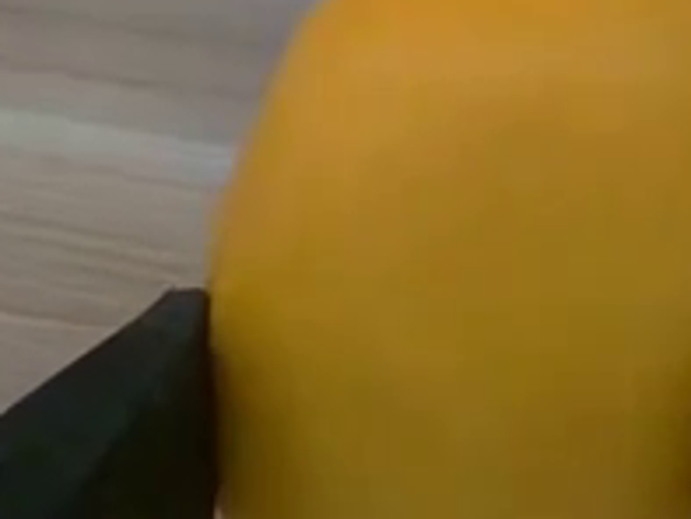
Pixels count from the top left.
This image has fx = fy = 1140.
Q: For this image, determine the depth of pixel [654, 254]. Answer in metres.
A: about 0.091m
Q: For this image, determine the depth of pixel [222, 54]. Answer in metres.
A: about 0.140m
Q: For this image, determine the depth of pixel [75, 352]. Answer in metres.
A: about 0.146m
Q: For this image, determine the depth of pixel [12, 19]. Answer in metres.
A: about 0.142m
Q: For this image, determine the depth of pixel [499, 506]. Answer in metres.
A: about 0.097m
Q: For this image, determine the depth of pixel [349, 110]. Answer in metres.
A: about 0.093m
